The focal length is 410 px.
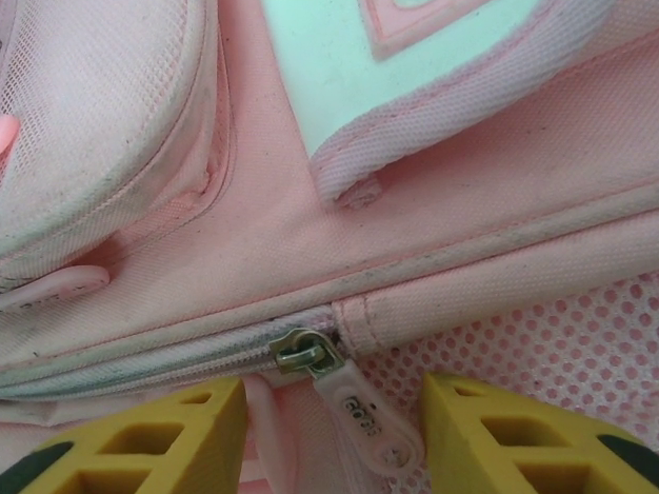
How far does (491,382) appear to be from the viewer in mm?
91

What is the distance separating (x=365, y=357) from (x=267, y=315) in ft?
0.083

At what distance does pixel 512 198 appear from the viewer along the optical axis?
0.081 m

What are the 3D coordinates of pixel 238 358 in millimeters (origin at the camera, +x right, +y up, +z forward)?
(-22, -27, 101)

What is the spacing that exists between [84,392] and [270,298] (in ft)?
0.204

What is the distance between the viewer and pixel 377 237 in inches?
3.63

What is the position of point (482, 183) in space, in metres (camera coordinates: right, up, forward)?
(0.031, 0.013, 0.084)

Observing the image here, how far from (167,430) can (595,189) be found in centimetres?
9.0

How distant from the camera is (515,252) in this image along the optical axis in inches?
3.15

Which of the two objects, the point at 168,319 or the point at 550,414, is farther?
the point at 168,319

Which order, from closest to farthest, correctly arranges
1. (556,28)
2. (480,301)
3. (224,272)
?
(556,28) → (480,301) → (224,272)

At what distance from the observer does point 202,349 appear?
10.2 centimetres

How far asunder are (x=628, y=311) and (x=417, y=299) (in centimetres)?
4.2

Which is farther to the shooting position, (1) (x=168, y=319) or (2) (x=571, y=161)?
(1) (x=168, y=319)

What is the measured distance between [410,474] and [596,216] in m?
0.067

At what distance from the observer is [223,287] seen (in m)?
0.104

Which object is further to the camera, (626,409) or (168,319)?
(168,319)

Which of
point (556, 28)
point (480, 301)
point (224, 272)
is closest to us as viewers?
point (556, 28)

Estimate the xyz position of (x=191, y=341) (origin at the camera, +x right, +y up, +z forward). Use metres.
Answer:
(-0.035, -0.024, 0.105)

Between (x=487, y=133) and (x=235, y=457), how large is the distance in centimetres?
8.4

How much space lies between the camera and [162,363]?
10.4 cm

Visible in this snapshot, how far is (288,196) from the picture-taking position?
0.331 feet

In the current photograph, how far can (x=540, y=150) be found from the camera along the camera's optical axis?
0.080 meters
